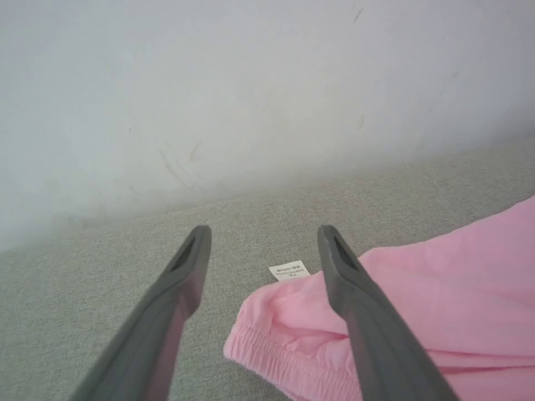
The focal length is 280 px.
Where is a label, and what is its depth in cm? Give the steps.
Position in the image: (290, 270)
Edges: (273, 274), (305, 267)
Apparent size = √((305 − 273)² + (274 − 267)²) = 33 px
Real size ≈ 2.7 cm
Depth = focal length × real size ÷ apparent size = 280 × 2.7 ÷ 33 = 22.9 cm
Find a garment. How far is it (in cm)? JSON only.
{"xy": [477, 302], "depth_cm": 18.7}
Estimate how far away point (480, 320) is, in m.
0.18
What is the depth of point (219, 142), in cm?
35.3
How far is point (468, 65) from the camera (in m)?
0.34
